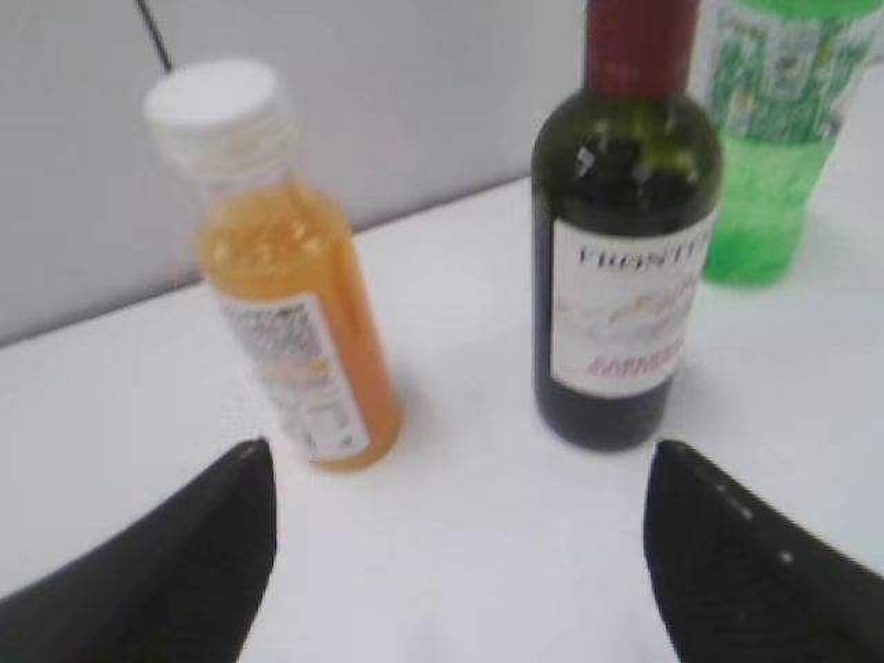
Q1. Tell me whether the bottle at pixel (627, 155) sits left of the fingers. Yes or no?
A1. no

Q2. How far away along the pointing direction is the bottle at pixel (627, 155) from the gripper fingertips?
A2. 4.0 inches

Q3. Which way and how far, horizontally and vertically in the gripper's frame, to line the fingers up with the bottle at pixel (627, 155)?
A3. right by 2.0 inches, up by 1.8 inches

